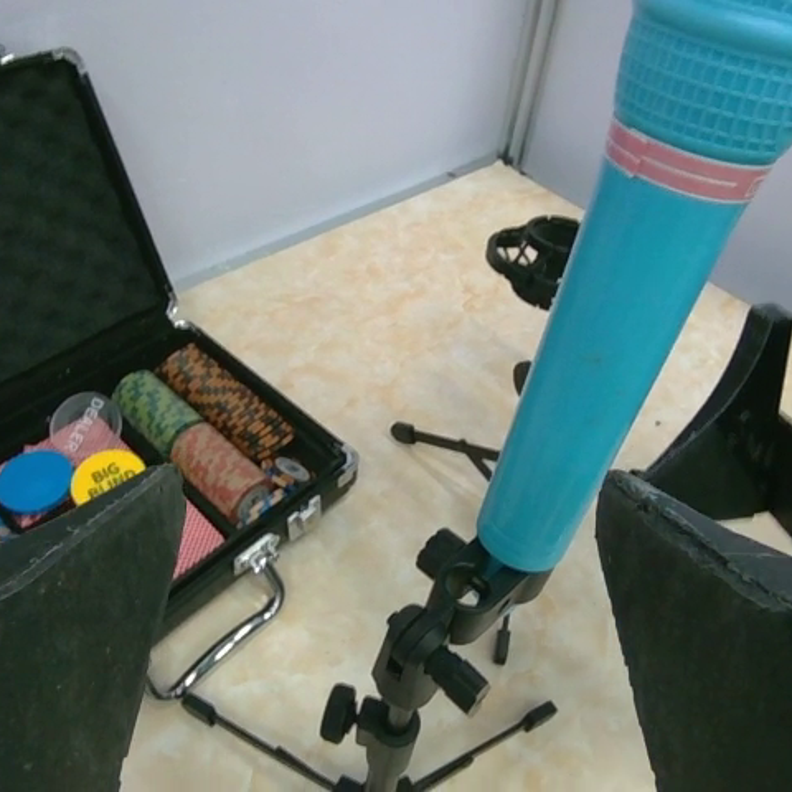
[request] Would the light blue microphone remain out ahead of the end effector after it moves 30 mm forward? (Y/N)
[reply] Y
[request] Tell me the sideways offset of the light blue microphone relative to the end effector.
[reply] Right 67 mm
